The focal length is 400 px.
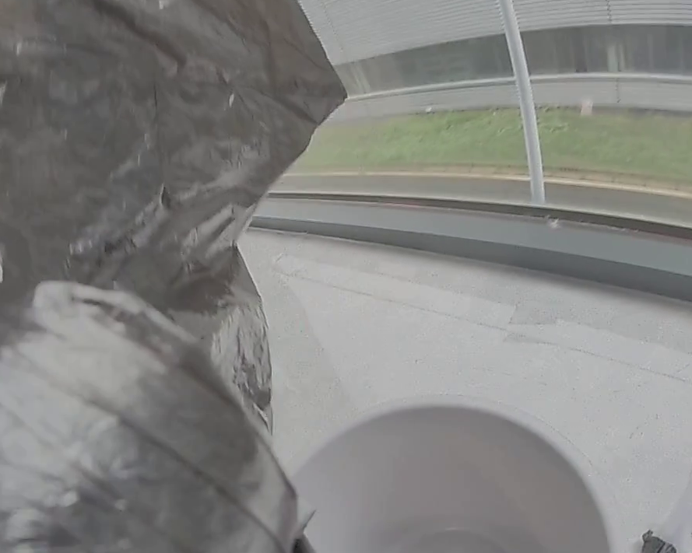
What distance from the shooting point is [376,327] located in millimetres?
664

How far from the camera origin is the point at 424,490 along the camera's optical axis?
1.101 feet

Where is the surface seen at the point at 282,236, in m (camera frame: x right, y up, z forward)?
(-0.149, 0.097, 0.963)

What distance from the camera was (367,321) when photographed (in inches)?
26.73

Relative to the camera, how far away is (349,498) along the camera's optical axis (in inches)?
12.04

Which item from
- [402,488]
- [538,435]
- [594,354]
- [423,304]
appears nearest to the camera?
[538,435]

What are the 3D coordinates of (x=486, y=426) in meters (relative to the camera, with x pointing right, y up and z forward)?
(0.097, -0.098, 0.263)

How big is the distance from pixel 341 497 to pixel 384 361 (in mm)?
319

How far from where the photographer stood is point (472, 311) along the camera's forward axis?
2.038ft

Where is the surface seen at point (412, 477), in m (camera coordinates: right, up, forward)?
(0.061, -0.165, 0.320)

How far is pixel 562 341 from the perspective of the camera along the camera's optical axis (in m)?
0.531

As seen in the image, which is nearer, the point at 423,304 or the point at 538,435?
the point at 538,435

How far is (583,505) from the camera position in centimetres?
20.7

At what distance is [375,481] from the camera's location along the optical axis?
31.1cm

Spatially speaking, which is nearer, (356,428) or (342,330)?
(356,428)

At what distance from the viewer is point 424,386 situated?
556mm

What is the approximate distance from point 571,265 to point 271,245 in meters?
0.635

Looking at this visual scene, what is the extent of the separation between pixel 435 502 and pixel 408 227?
495 millimetres

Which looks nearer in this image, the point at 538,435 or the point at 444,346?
the point at 538,435

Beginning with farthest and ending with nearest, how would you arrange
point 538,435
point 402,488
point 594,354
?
point 594,354 > point 402,488 > point 538,435

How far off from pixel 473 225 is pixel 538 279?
13.9cm

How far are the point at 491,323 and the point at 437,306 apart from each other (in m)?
0.092

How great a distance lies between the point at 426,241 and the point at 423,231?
0.062 ft
